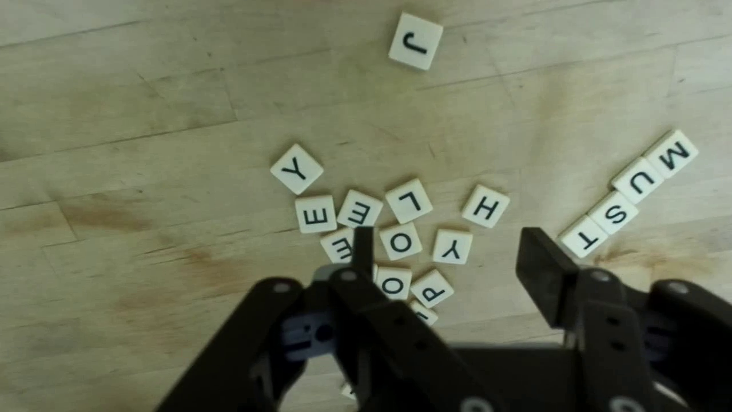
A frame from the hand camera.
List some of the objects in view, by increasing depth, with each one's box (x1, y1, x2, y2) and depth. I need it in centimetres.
- white letter tile: [389, 13, 443, 70]; 18.0 cm
- white letter tile: [270, 144, 324, 195]; 20.2 cm
- white letter tile: [644, 130, 699, 179]; 20.4 cm
- white letter tile: [612, 157, 664, 204]; 20.9 cm
- white letter tile: [385, 179, 433, 224]; 21.0 cm
- white letter tile: [337, 190, 383, 228]; 21.2 cm
- white letter tile: [295, 195, 337, 233]; 21.2 cm
- white letter tile: [462, 184, 510, 228]; 21.2 cm
- white letter tile: [587, 191, 639, 235]; 21.7 cm
- white letter tile: [320, 228, 354, 263]; 22.0 cm
- white letter tile: [380, 223, 423, 261]; 22.0 cm
- white letter tile: [560, 215, 608, 258]; 22.2 cm
- white letter tile: [432, 229, 473, 264]; 22.5 cm
- white letter tile: [411, 270, 454, 308]; 23.4 cm

